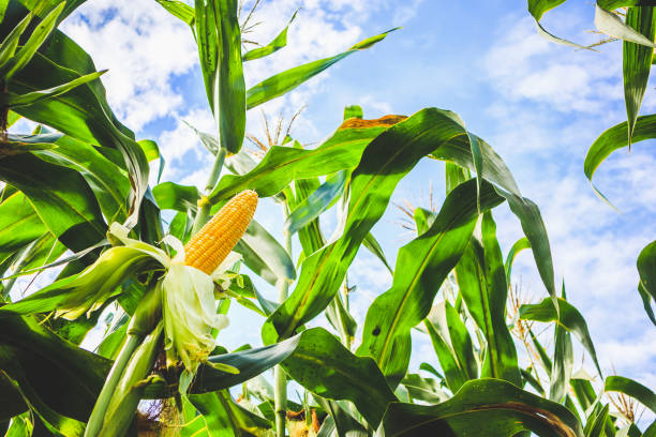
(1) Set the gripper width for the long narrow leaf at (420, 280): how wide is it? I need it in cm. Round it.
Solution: In reality, the long narrow leaf at (420, 280) is 7 cm wide.
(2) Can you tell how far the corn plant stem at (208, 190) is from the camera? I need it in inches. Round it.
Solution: Seen from the camera, the corn plant stem at (208, 190) lies at a depth of 33 in.
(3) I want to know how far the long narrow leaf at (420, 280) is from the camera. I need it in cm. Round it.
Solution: Measured from the camera, the long narrow leaf at (420, 280) is 85 cm away.
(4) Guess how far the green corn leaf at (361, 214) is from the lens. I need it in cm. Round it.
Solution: From the lens, the green corn leaf at (361, 214) is about 82 cm away.
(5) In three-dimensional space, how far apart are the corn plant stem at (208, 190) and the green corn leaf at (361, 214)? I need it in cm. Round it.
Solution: A straight line from the corn plant stem at (208, 190) to the green corn leaf at (361, 214) would be 22 cm long.
